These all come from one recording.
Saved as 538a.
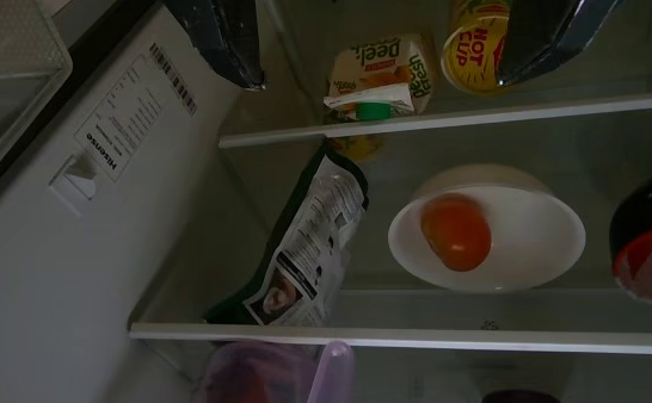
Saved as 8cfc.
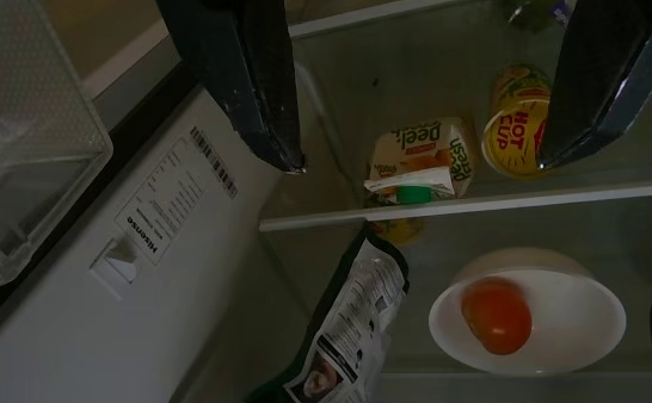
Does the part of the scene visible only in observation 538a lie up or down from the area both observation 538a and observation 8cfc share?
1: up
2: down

2

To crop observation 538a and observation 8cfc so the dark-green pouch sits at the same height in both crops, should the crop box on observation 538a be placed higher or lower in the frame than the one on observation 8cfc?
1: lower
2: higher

2

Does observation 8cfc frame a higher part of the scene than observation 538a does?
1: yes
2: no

1

